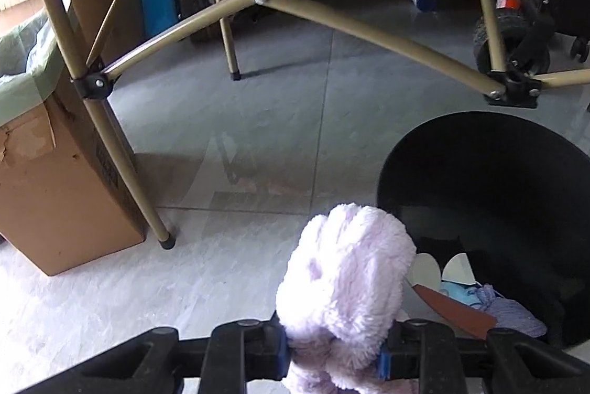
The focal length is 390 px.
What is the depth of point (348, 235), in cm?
12.7
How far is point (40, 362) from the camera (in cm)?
45.2
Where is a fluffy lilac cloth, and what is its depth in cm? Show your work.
Location: (340, 290)
Edge pixels: (277, 312), (398, 311)
Size in pixels = √((398 - 277)² + (312 - 311)²) = 121 px
Actual size ≈ 3.6 cm
Depth = focal length × actual size / size in pixels = 390 × 3.6 / 121 = 11.6 cm
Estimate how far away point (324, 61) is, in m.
0.852
